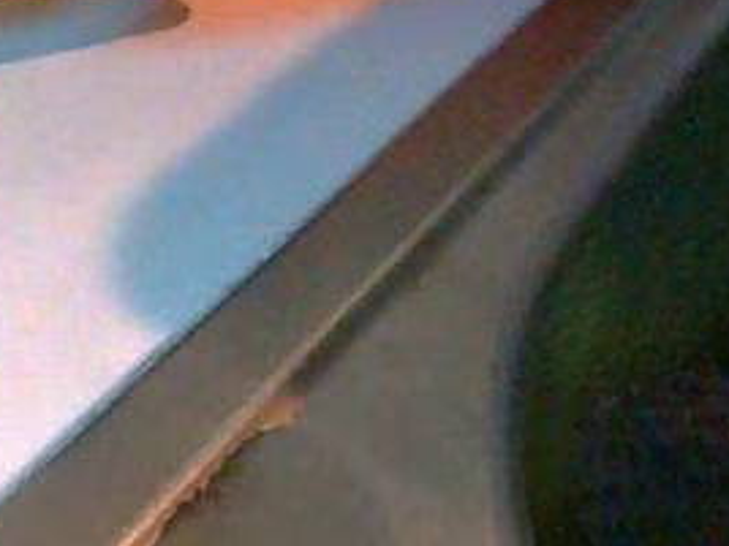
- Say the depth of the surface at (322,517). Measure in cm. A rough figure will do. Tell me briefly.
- Around 15 cm.
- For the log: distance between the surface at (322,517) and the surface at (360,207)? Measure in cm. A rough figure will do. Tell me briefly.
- 7 cm or so.
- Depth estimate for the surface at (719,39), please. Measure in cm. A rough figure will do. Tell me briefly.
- About 25 cm.
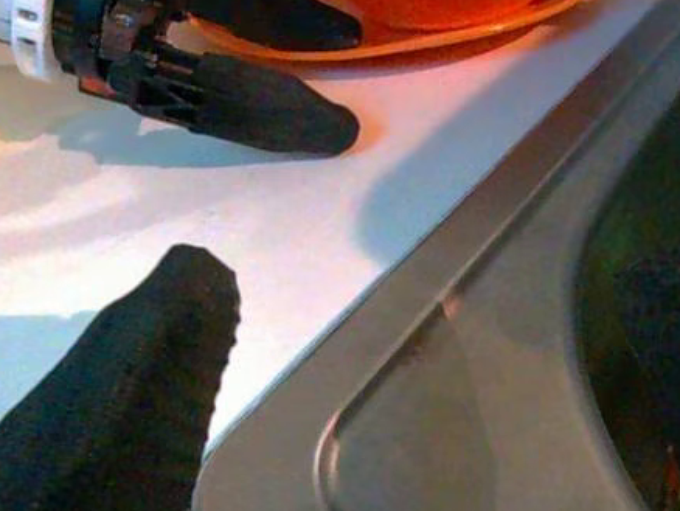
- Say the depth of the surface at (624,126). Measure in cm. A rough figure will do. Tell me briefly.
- Around 21 cm.
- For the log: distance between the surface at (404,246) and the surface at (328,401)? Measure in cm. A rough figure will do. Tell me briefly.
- 6 cm or so.
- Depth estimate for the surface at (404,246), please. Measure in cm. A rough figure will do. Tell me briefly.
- About 19 cm.
